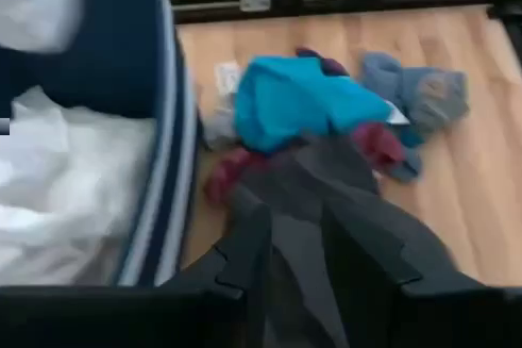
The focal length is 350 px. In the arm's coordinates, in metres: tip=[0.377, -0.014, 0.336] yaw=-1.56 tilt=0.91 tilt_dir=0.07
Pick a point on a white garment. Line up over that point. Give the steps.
White garment: pixel (36, 189)
Where the gripper would land: (299, 322)
Offset right in the image ~ -0.234 m
Offset up in the image ~ 0.100 m
Image right, in the arm's axes = (cos(yaw), sin(yaw)) = (cos(-1.56), sin(-1.56)) = (0.011, -1.000)
Image up, in the arm's axes = (-sin(yaw), cos(yaw)) = (1.000, 0.011)
Move = offset right * image right + offset up * image up = -0.234 * (0.011, -1.000) + 0.100 * (1.000, 0.011) = (0.097, 0.235) m
New position = tip + move = (0.377, -0.014) + (0.097, 0.235) = (0.474, 0.221) m
Length of the move = sqrt(0.097**2 + 0.235**2) = 0.254 m
Lined up to begin with (within 0.02 m)? 0.254 >= 0.02, so no
